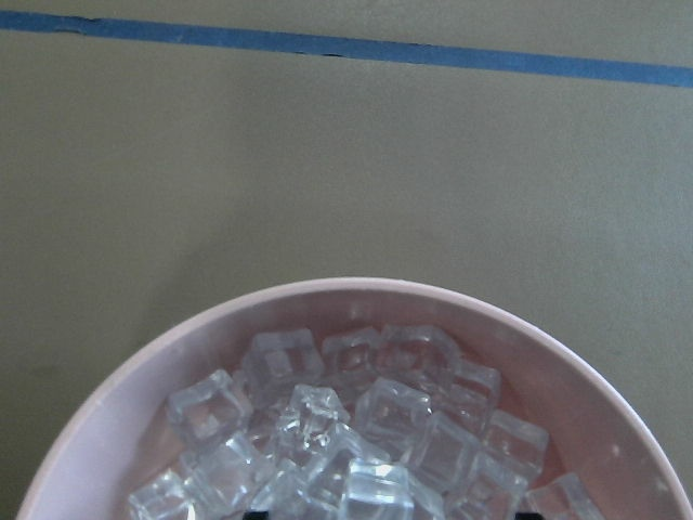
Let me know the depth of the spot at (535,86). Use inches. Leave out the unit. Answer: 9.9
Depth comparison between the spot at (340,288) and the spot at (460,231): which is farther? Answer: spot at (460,231)
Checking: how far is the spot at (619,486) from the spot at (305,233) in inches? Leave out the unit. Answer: 6.4
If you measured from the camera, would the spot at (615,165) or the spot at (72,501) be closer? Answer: spot at (72,501)
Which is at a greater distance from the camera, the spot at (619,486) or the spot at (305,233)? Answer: spot at (305,233)
